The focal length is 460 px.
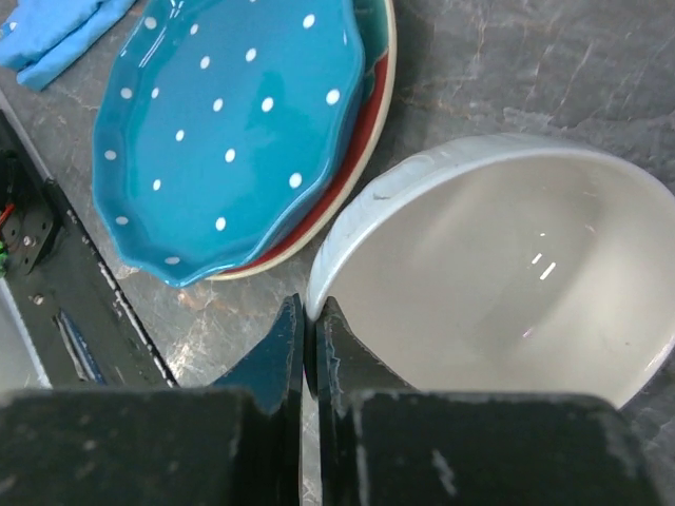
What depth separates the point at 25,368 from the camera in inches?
15.60

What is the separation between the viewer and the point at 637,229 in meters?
0.148

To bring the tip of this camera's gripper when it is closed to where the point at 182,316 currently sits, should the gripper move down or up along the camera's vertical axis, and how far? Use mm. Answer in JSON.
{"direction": "down", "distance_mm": 25}

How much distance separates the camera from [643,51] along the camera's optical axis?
0.179 meters

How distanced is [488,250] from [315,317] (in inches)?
3.29

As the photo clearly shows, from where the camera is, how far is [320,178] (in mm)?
193

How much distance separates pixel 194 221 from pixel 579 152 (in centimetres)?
19.4

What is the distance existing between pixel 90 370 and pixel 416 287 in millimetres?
284

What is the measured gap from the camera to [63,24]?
1.221 ft

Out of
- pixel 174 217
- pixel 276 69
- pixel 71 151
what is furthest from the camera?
pixel 71 151

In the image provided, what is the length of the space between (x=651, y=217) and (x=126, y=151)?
0.285 meters

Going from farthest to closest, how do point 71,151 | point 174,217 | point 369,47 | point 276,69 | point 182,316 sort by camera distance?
point 71,151, point 182,316, point 174,217, point 276,69, point 369,47

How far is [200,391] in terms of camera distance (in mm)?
34

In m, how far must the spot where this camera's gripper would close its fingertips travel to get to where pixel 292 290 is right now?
0.107

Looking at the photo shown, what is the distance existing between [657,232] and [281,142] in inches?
6.27

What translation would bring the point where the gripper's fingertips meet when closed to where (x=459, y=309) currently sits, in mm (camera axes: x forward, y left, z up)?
(33, -56, -5)

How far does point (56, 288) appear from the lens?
0.377 metres

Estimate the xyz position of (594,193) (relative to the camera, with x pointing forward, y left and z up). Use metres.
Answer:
(0.148, -0.082, 0.019)

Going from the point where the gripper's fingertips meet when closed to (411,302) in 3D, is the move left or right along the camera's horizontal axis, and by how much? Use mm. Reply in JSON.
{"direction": "right", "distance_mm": 37}

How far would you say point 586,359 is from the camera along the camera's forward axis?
0.171m

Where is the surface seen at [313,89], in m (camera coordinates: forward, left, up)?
(0.221, 0.012, 0.080)

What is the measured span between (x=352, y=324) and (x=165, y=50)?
23.0 centimetres

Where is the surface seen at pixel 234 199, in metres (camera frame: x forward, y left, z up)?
(0.238, 0.054, 0.028)

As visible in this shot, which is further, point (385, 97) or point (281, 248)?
point (281, 248)

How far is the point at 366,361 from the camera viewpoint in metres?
0.092

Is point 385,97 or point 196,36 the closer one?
point 385,97
